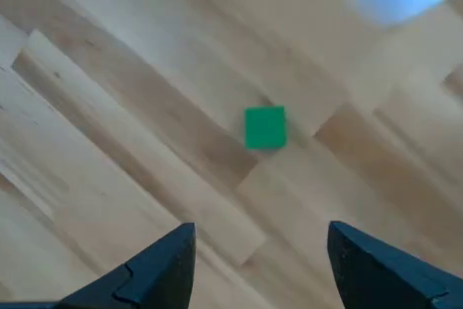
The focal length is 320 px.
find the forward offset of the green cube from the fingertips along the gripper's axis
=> around 14 cm
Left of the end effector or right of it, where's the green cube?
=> right
